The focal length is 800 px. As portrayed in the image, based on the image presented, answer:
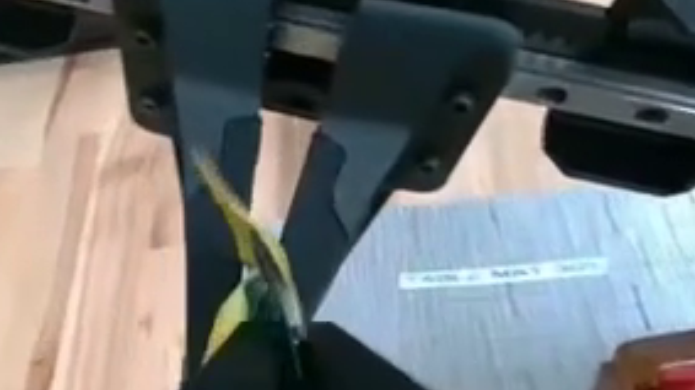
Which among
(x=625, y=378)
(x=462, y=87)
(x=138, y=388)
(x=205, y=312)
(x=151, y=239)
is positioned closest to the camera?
(x=205, y=312)

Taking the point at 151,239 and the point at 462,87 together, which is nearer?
the point at 462,87

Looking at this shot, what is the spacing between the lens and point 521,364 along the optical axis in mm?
385

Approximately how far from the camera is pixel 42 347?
0.415 meters

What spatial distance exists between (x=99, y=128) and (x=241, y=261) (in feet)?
1.380

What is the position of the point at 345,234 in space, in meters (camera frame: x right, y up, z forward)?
(-0.001, -0.007, 0.147)

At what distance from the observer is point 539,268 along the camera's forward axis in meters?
0.415

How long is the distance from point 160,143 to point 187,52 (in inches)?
14.48

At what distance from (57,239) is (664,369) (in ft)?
1.072

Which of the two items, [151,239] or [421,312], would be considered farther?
[151,239]

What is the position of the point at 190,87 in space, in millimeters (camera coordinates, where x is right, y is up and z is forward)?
(-29, 20, 142)

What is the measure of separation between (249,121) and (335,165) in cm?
1.8

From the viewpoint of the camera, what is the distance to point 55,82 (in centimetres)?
54.8

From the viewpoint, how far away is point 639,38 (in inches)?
6.37

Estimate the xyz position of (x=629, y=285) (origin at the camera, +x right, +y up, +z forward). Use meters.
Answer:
(0.133, -0.044, 0.405)

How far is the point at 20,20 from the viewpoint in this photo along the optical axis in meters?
0.180

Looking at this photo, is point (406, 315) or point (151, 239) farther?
point (151, 239)

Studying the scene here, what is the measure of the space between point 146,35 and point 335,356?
0.264ft

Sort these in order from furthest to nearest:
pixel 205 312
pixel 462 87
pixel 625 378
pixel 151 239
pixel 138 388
pixel 151 239 > pixel 138 388 > pixel 625 378 > pixel 462 87 > pixel 205 312

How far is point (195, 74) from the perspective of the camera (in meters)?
0.142

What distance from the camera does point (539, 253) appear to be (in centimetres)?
42.0

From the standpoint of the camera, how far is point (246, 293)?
4.48 inches

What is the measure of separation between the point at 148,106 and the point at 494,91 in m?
0.065
